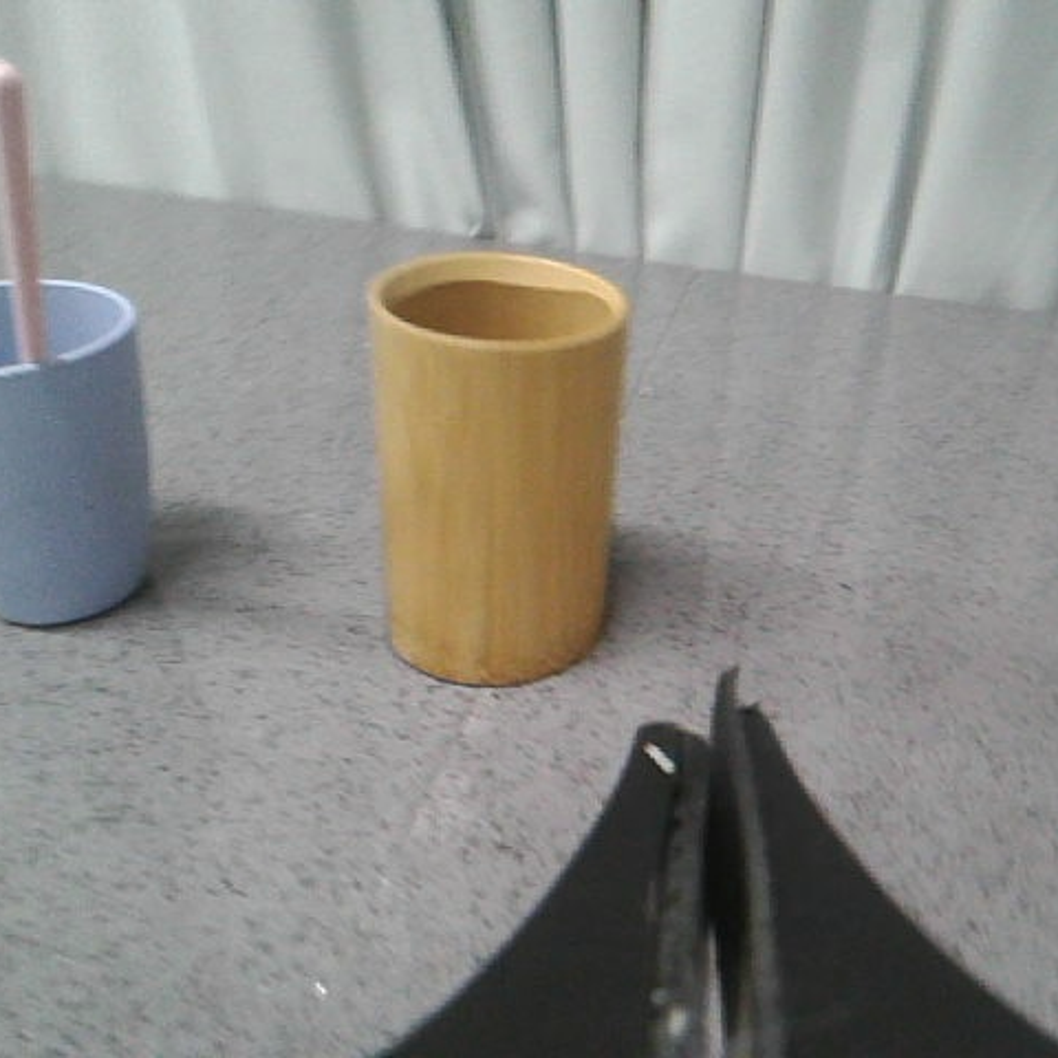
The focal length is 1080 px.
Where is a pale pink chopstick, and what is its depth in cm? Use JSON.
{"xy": [23, 298], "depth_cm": 31.3}
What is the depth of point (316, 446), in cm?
51.3
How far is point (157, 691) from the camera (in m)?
0.365
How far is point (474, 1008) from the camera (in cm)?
6.7
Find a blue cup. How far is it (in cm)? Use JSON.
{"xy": [67, 439], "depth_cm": 34.9}
